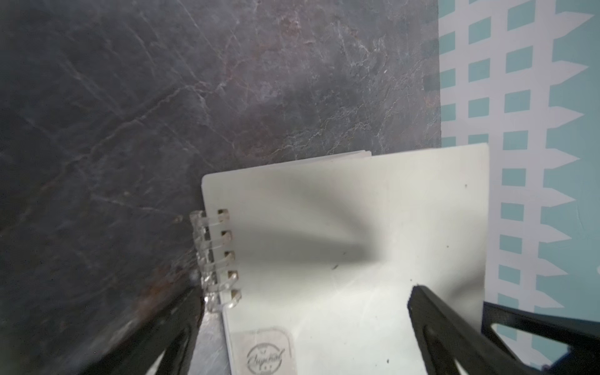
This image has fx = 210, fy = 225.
I can touch the notebook at x=319, y=237 with my fingertips by moving 9 millimeters right, 15 millimeters up and 23 millimeters forward.
